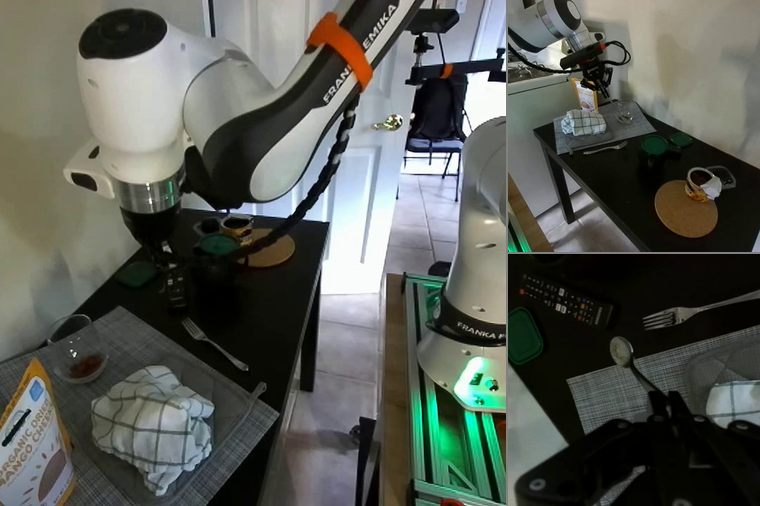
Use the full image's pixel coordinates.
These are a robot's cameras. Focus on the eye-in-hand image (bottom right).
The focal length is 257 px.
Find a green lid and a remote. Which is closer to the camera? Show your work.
Green lid: pixel (520, 336), depth ≈ 47.5 cm
Remote: pixel (567, 301), depth ≈ 39.6 cm
Comparison: 39.6 < 47.5
Answer: remote
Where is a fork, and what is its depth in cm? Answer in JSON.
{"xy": [705, 306], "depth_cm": 33.2}
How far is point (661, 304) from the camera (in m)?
0.36
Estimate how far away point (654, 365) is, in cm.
38.3
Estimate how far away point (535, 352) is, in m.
0.47
